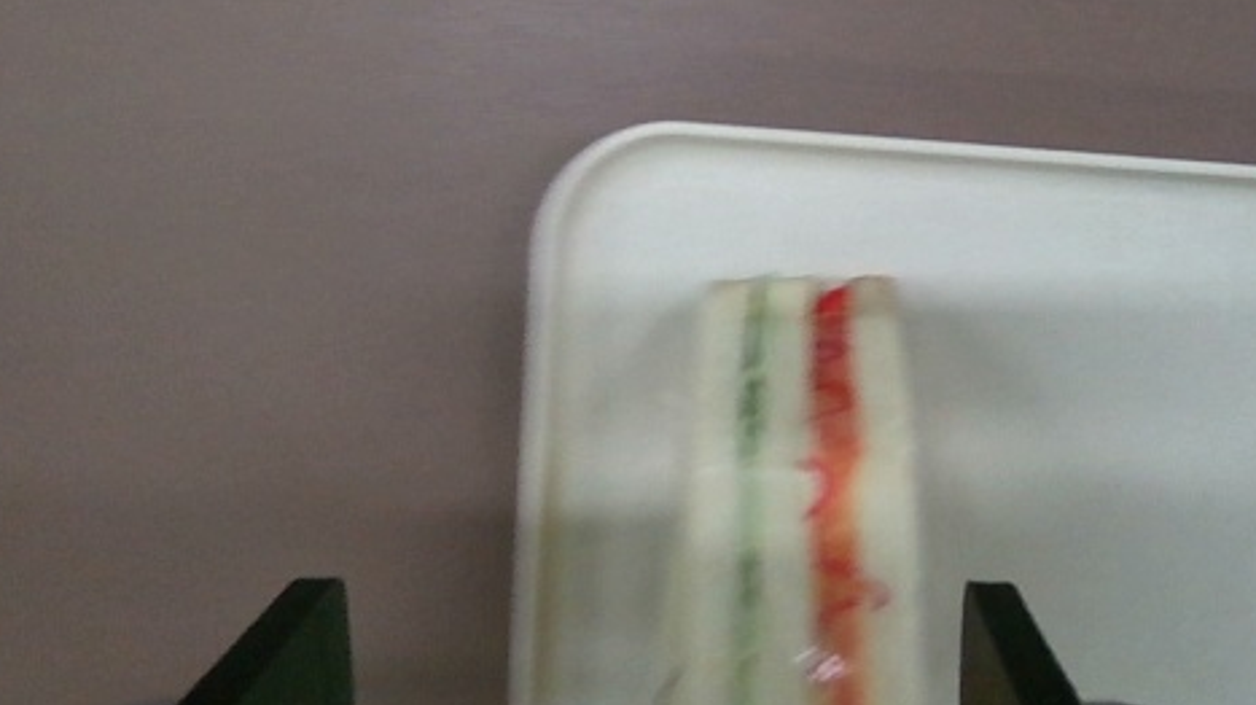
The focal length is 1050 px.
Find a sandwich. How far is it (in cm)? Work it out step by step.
Position in the image: (789, 601)
Edges: (673, 585), (918, 585)
Apparent size = 918 − 673 = 245 px
Physical size ≈ 5.0 cm
Depth = focal length × physical size ÷ apparent size = 1050 × 5.0 ÷ 245 = 21.4 cm
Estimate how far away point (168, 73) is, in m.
0.27
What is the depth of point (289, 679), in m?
0.13
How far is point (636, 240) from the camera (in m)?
0.27
